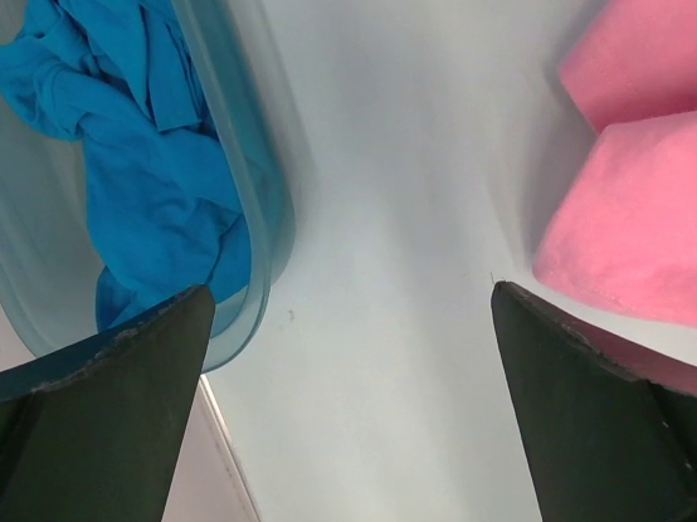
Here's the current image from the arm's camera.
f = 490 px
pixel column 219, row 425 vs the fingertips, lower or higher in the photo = lower
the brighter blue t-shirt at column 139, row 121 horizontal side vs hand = left
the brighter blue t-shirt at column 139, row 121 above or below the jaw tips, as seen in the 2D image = above
